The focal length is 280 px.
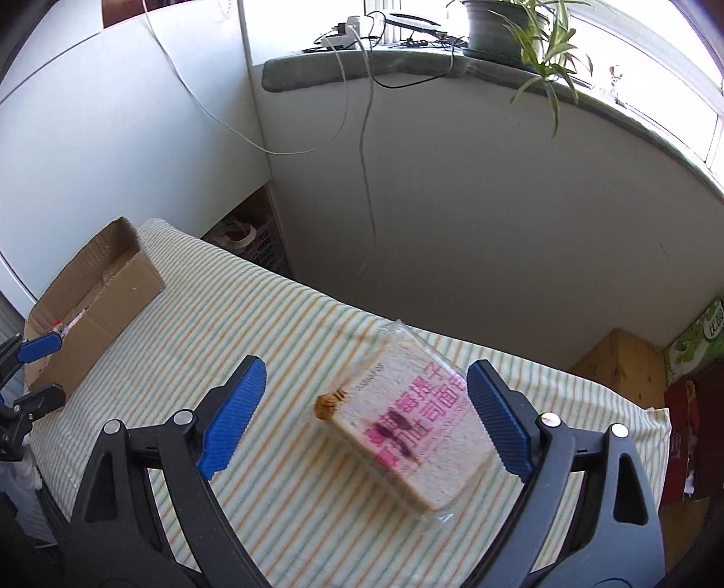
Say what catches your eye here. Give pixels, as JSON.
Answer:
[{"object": "wooden crate", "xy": [620, 367]}, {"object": "green carton", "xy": [697, 344]}]

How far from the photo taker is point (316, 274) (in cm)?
87.1

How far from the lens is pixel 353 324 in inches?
9.50

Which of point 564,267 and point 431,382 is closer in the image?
point 431,382

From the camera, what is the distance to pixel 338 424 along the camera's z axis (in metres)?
0.156

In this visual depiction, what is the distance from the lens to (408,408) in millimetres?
155

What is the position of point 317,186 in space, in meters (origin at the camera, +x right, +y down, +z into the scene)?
(-0.107, -0.230, 0.610)

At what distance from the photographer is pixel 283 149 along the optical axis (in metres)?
0.580

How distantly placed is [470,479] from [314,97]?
1.955 feet

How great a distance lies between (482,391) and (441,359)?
83 mm

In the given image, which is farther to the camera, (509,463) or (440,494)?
(440,494)

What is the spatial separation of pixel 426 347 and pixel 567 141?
0.386 metres

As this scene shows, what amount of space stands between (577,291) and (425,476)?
1.717 feet

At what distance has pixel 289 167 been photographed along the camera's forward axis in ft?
1.999

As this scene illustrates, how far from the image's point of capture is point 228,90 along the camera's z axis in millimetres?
435

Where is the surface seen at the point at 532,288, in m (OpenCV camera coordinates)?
(0.349, 0.004, 0.504)

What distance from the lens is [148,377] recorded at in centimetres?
20.7

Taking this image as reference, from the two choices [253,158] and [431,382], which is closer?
[431,382]
